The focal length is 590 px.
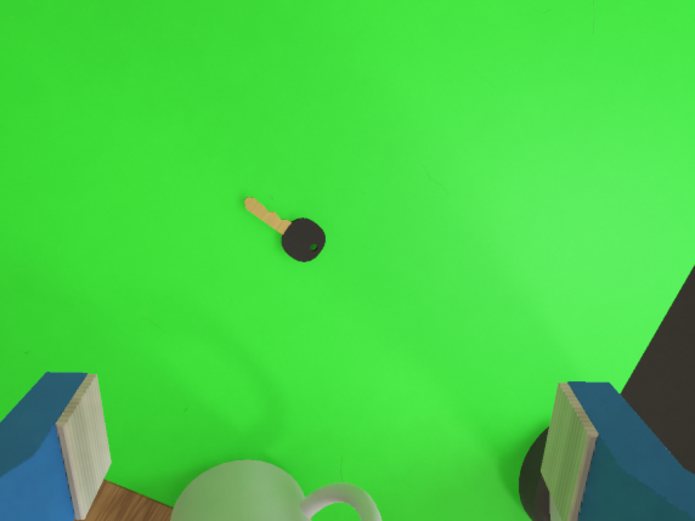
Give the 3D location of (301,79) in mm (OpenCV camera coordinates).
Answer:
(-23, -93, 295)

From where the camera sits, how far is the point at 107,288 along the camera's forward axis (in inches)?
11.66

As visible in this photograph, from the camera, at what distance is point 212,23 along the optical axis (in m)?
0.279

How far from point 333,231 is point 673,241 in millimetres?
217

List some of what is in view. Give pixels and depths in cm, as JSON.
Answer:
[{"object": "key", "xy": [292, 232], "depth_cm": 30.9}]

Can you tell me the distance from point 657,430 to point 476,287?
147.8cm

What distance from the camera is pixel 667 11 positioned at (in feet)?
1.100

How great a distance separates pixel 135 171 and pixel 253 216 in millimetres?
63

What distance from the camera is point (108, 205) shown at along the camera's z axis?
0.287m

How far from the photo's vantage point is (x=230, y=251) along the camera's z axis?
0.307 metres

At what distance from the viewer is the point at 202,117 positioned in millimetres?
288

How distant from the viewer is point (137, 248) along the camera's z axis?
295 millimetres

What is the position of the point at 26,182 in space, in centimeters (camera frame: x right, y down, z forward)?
(-15.5, -3.8, 27.5)

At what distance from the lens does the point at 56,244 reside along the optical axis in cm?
28.5

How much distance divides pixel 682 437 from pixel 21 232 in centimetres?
173.5
